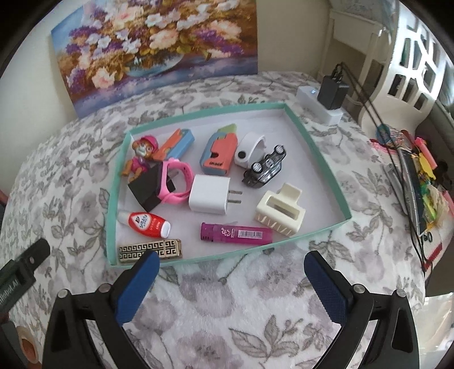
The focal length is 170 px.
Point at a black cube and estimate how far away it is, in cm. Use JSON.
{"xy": [147, 187], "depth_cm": 20.0}
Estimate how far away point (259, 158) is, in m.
0.238
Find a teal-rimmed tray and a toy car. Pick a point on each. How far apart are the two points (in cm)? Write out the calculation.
Teal-rimmed tray: at (326, 167), depth ≈ 21.2 cm
Toy car: at (265, 167), depth ≈ 20.6 cm
Offset in the image plane ≈ 9.1 cm
Depth offset = 21.2 − 20.6 = 0.6 cm
Total distance = √(offset in the image plane² + depth offset²) = √(9.1² + 0.6²) = 9.1 cm
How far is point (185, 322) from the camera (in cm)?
15.5
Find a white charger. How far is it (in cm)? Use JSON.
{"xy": [210, 194], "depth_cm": 19.4}
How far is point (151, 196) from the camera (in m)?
0.199
